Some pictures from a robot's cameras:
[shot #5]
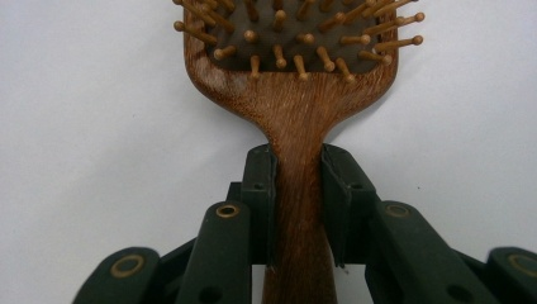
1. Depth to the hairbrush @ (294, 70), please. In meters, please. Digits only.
0.089
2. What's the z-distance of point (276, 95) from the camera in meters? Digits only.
0.089
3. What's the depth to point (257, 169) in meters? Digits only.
0.082
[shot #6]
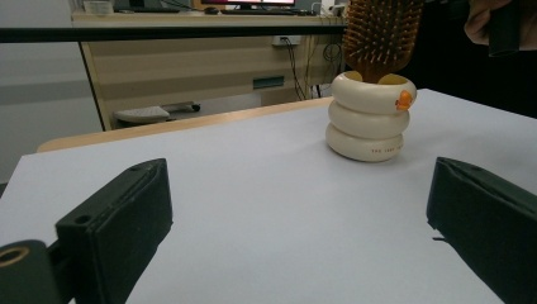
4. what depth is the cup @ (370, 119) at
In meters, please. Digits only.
0.323
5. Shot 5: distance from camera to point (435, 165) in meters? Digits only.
0.109
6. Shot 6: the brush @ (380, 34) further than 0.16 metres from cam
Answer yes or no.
yes
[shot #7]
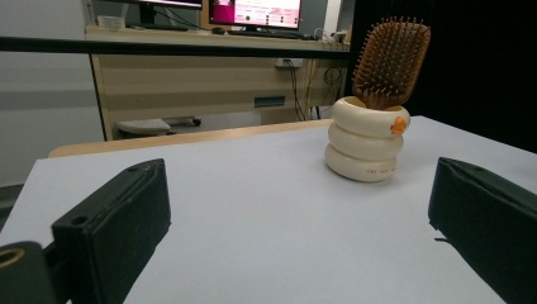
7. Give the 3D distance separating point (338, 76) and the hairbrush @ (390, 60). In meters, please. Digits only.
1.515
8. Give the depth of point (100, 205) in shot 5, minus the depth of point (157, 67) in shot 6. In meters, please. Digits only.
-1.212
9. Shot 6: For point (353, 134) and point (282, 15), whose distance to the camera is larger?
point (282, 15)
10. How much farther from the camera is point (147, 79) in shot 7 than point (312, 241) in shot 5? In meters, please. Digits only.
1.247
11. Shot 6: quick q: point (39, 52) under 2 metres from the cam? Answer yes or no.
yes
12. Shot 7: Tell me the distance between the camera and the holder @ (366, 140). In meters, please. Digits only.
0.348
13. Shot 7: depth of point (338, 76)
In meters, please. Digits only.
1.810
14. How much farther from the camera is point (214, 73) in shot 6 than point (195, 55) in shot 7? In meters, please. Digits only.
0.401
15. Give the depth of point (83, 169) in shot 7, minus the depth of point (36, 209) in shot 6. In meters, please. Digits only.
0.091
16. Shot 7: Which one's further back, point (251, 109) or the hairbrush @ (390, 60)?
point (251, 109)
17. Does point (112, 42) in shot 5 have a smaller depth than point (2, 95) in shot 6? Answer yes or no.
yes
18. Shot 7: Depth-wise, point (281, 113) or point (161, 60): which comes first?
point (161, 60)
